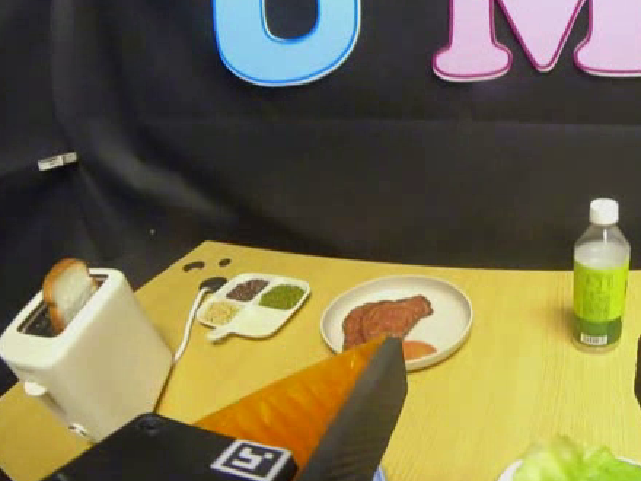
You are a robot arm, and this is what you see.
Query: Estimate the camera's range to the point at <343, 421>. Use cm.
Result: The depth is 10.9 cm.
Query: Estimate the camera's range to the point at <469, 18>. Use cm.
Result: The depth is 58.5 cm.
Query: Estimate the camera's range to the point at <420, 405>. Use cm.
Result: The depth is 50.3 cm.
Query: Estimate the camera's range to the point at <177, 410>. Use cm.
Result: The depth is 57.2 cm.
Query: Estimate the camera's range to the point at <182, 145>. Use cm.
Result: The depth is 97.5 cm.
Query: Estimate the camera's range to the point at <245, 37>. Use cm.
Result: The depth is 76.8 cm.
